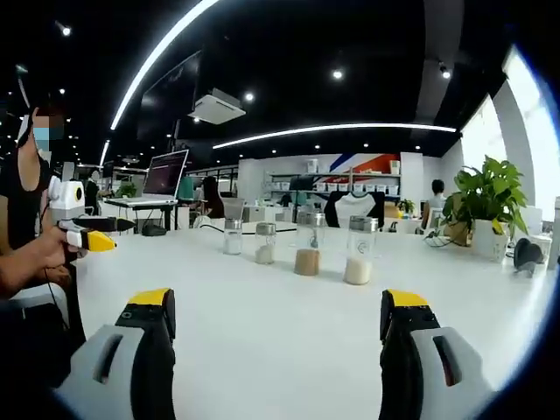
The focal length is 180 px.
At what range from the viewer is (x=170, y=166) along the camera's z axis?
776 millimetres

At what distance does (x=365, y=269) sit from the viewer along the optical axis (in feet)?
0.940

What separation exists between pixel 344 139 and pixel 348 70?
2878 mm

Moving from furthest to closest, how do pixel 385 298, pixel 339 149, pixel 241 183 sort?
pixel 241 183, pixel 339 149, pixel 385 298

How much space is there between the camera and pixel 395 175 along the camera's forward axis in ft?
13.294

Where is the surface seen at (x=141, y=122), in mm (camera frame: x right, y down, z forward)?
(-833, -534, 807)

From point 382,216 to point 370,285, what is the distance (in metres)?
0.857

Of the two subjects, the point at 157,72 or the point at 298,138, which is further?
the point at 298,138

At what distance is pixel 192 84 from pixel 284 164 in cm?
530.9

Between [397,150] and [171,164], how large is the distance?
5.341 metres

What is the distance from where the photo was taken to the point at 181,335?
13.8 centimetres

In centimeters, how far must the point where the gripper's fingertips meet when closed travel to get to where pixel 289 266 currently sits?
27.4

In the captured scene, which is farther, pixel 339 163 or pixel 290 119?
pixel 339 163

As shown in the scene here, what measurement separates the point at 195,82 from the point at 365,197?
1170 mm

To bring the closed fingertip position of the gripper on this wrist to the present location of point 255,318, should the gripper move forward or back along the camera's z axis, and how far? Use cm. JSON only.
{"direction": "forward", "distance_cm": 6.4}

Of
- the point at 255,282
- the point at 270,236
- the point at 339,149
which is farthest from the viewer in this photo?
the point at 339,149

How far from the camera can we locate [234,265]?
375mm

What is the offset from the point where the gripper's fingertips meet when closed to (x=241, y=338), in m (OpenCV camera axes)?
(-0.048, 0.076, 0.026)

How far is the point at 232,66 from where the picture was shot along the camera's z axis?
2231mm

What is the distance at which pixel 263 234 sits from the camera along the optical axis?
1.284 ft

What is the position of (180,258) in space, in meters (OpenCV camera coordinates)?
(-0.223, 0.113, 0.374)

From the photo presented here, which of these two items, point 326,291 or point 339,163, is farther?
point 339,163

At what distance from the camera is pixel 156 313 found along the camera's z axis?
2.66 inches

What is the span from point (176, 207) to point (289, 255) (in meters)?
1.682

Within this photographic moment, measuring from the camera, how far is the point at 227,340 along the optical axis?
14.6 cm

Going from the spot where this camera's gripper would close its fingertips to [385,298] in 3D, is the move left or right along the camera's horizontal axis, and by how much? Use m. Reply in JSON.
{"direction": "right", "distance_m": 0.056}

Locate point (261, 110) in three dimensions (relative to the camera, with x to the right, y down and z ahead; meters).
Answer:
(-0.375, -2.224, 3.740)
